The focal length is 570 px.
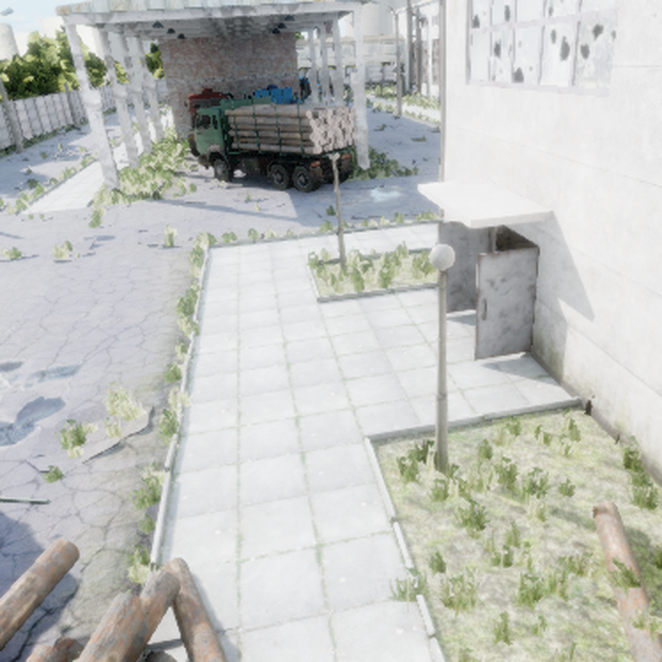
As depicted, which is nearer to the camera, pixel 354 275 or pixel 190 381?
pixel 190 381

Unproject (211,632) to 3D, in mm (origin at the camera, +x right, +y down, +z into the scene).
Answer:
(-1232, 3161, 6033)

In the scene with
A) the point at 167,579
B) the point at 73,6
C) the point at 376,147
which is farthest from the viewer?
the point at 376,147

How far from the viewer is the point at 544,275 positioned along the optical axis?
10.1 m

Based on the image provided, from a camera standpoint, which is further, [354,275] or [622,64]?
[354,275]

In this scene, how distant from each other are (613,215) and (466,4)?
6.83 meters

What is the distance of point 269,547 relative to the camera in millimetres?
7376

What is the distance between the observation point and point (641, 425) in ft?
25.8

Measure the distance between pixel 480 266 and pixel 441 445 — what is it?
3.70 meters

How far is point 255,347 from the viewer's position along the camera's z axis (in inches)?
496

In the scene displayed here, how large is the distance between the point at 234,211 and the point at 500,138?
15.2m

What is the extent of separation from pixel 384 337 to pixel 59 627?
26.1ft

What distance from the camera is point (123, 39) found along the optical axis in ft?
125

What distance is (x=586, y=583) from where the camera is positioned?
634cm

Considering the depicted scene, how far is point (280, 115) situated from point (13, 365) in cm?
1699

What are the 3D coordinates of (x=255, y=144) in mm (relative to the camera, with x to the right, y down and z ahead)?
(-3491, -8916, 27309)

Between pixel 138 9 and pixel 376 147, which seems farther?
pixel 376 147

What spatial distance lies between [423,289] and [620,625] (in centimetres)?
995

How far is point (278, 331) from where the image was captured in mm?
13236

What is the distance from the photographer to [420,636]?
603 centimetres

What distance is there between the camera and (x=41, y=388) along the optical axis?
1180cm

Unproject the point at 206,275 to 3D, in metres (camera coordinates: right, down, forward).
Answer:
(-3.67, -1.68, 17.25)

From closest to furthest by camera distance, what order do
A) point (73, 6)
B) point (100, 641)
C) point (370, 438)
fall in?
1. point (100, 641)
2. point (370, 438)
3. point (73, 6)
